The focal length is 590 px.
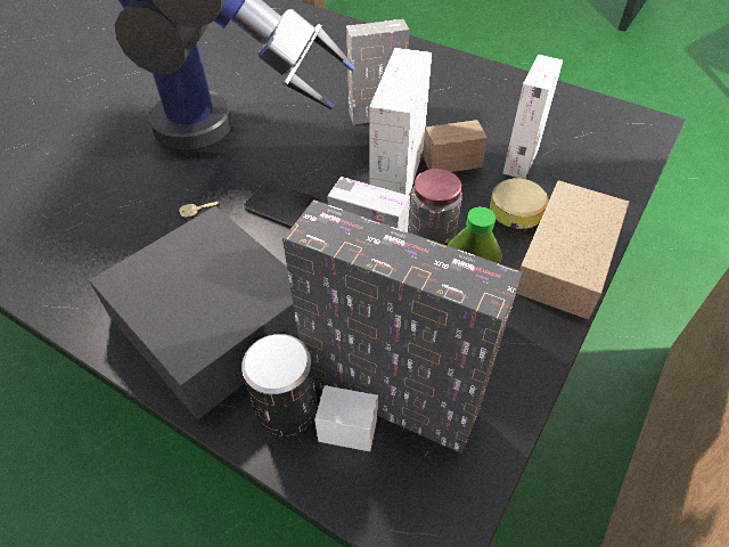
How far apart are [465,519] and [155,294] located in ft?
1.46

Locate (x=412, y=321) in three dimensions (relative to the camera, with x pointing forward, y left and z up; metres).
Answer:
(0.529, -0.044, -0.044)

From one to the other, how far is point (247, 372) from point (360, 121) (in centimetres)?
60.3

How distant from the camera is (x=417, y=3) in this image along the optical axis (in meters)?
2.67

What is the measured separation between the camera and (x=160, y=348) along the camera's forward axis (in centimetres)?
66.9

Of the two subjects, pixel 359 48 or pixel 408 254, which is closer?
pixel 408 254

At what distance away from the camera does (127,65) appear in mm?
1207

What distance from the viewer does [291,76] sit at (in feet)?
2.97

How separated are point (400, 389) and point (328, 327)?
0.10m

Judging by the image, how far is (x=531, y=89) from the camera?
0.85m

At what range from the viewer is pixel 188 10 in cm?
82.9

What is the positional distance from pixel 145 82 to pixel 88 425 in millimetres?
786

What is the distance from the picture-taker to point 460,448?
66.4cm

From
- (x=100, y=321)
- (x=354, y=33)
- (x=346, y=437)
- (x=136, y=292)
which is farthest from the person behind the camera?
(x=354, y=33)

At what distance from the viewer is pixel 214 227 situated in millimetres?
792

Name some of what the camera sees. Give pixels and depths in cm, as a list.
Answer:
- box (370,62): 98.5 cm

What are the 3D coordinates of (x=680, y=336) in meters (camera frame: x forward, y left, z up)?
(1.418, -0.765, -0.153)

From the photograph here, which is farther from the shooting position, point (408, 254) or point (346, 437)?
point (346, 437)
